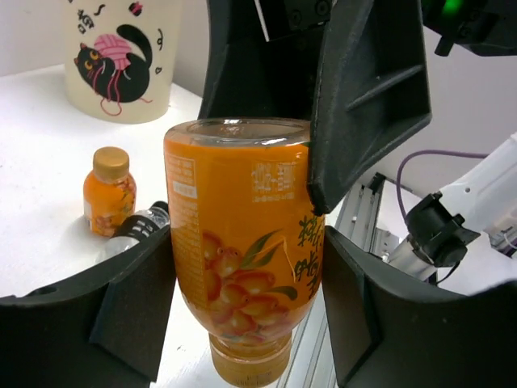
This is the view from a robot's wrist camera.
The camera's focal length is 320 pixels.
Q: Farther one, the gold cap at (110, 159) or the orange bottle at (248, 232)? Tell me briefly.
A: I'd go with the gold cap.
Q: Quick check: width of the gold cap at (110, 159)? I need it in cm. Tell me briefly.
A: Around 3.8cm across.
Q: How far would I have to move to get from the orange bottle at (248, 232) to the gold cap at (110, 159) in a straight line? I need it in cm. Tell me briefly.
A: About 31.9cm.
